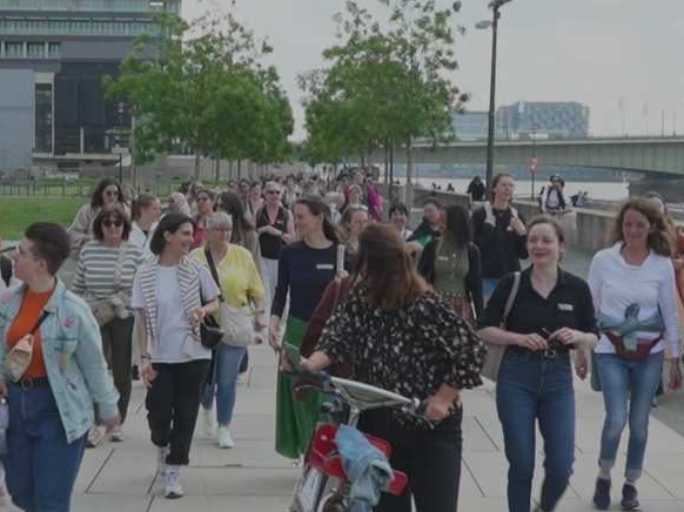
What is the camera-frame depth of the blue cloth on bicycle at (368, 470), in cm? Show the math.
Opposite edges: (348, 425), (371, 506)
Real size across the view ~ 29.7 cm
Size in the image = sqrt((371 - 348)**2 + (506 - 425)**2) = 84 px
Focal length ~ 1220 px
Depth = focal length * real size / size in the image = 1220 * 29.7 / 84 = 431.4 cm
